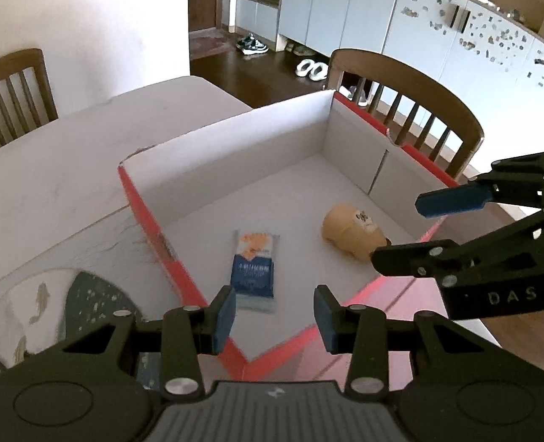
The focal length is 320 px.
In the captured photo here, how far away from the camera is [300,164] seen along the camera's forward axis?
17.06 inches

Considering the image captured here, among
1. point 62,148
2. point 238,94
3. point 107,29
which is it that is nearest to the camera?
point 62,148

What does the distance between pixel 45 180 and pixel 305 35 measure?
7.593ft

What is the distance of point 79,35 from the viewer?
83.0 centimetres

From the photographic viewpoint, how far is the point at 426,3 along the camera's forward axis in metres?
1.308

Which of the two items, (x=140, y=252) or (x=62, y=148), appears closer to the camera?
(x=140, y=252)

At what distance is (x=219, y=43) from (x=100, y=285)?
2.827m

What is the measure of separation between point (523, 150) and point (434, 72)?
69.4 cm

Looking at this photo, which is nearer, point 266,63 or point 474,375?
point 474,375

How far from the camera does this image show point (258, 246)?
0.336 metres

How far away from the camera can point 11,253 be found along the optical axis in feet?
1.000

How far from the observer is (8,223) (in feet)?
1.081

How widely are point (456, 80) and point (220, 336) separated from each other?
1918 millimetres

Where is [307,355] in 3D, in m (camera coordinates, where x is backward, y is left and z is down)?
(-0.276, -0.033, 0.126)

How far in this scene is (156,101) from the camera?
1.718 ft

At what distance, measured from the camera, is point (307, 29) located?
2.091 m

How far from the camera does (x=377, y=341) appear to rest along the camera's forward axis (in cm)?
7.7

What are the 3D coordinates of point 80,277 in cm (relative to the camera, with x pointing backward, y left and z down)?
(-30.4, 21.4, 6.4)

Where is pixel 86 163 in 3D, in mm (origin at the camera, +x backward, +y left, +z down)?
(-413, 280, -86)

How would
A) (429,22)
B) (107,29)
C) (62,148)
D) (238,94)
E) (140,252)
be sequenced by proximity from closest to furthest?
(140,252)
(62,148)
(107,29)
(429,22)
(238,94)

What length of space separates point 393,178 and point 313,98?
0.462 ft

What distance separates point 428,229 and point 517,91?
1.536 metres

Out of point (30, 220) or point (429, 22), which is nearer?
point (30, 220)
